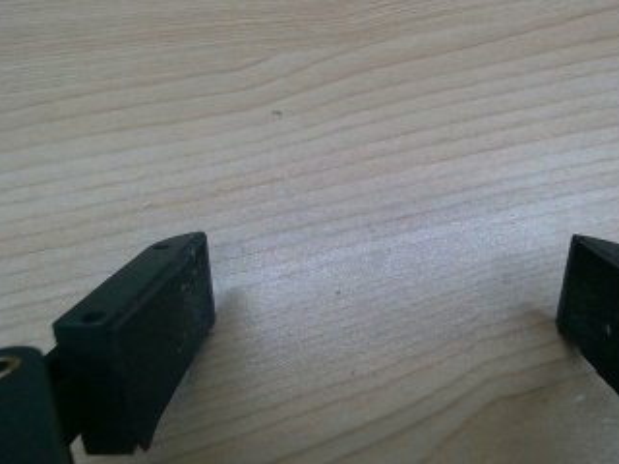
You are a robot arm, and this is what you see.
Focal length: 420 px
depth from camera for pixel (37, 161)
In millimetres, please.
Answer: Along the camera's viewing axis, pixel (37, 161) is 134 mm out.
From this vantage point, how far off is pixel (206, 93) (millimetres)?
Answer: In this image, the depth of pixel (206, 93) is roughly 142 mm.
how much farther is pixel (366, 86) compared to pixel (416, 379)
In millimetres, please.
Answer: Pixel (366, 86) is more remote from the camera than pixel (416, 379) by 41 mm.
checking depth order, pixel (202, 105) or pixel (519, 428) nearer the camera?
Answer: Of pixel (202, 105) and pixel (519, 428), the one in front from the camera's view is pixel (519, 428).
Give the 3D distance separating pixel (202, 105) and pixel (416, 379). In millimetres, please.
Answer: distance from pixel (202, 105) to pixel (416, 379) is roughly 106 mm
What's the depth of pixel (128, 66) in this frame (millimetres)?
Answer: Along the camera's viewing axis, pixel (128, 66) is 149 mm out.
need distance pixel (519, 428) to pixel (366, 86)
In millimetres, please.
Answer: Pixel (366, 86) lies at a distance from pixel (519, 428) of about 109 mm.
